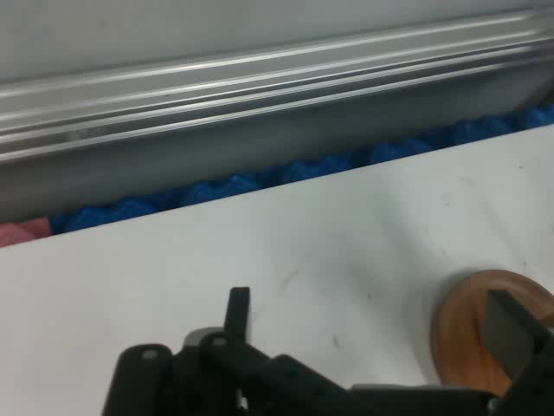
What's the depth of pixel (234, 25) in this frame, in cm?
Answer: approx. 58.8 cm
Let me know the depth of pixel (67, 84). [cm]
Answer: approx. 54.5 cm
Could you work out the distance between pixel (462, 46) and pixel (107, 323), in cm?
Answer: approx. 57.3 cm
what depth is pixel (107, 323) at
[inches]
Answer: approx. 16.8 in
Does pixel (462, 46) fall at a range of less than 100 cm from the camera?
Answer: yes
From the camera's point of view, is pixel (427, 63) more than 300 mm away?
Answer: yes
